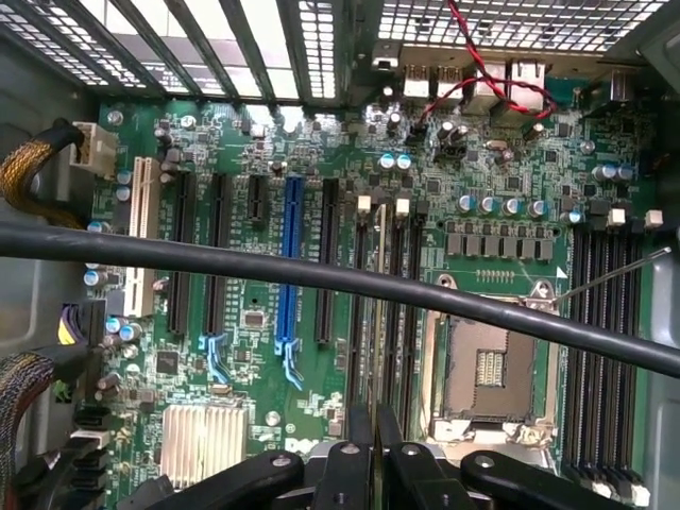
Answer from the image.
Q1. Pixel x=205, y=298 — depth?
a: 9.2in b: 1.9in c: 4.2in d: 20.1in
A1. a: 9.2in

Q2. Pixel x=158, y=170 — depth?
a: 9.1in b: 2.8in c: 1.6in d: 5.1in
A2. a: 9.1in

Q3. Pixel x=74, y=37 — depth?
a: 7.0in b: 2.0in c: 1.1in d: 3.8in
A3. a: 7.0in

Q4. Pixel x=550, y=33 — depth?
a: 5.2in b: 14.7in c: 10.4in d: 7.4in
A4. d: 7.4in

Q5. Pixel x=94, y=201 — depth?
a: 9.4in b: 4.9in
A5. a: 9.4in

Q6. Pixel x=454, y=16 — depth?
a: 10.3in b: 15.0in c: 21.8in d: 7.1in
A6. d: 7.1in

